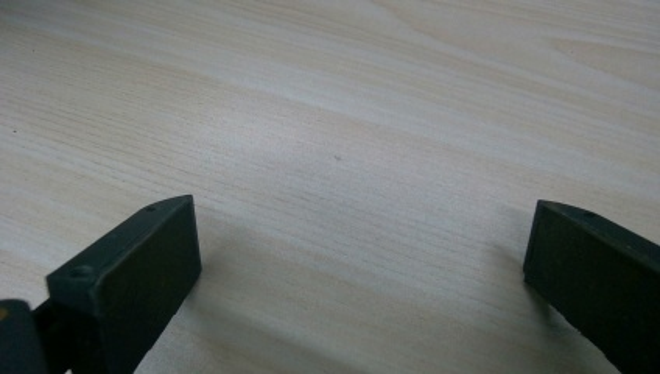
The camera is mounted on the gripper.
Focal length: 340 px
Input: Could you estimate how far pixel (134, 186) is from the camera?
[A] 6 centimetres
[B] 8 centimetres
Output: B
Input: What's the z-distance of pixel (528, 67) from the camera?
[A] 20 centimetres
[B] 5 centimetres
[C] 40 centimetres
[D] 11 centimetres
Output: D
Input: What is the true 3D distance from pixel (313, 183) to pixel (414, 119)? No need to be exact.
Output: 3 centimetres
Input: Guess how far pixel (167, 170) is from the lens.
[A] 3 centimetres
[B] 9 centimetres
[C] 5 centimetres
Output: B
Input: I'd like the distance from the camera to pixel (414, 119).
[A] 6 centimetres
[B] 22 centimetres
[C] 9 centimetres
[D] 15 centimetres
Output: C
Input: need distance pixel (134, 186) to pixel (229, 281)
[A] 4 centimetres
[B] 2 centimetres
Output: A
Input: Hey, which is nearer the camera, pixel (229, 281) or pixel (181, 81)?
[A] pixel (229, 281)
[B] pixel (181, 81)
Output: A
